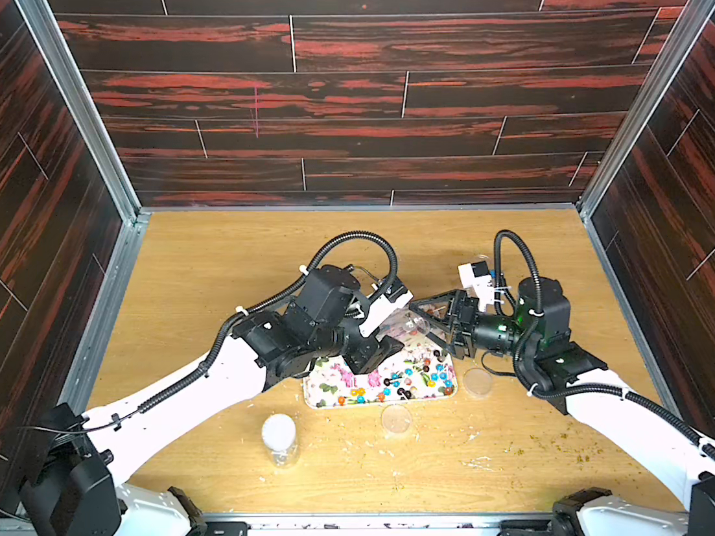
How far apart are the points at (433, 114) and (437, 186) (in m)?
0.217
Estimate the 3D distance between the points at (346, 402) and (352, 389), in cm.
2.7
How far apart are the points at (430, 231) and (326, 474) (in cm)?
61.7
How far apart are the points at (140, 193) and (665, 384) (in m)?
1.276
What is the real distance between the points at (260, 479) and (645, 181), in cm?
98.8
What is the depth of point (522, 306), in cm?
63.8
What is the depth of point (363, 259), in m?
1.117
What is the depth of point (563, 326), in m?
0.635
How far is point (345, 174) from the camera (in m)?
1.156
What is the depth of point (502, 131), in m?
1.065
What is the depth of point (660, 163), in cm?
97.1
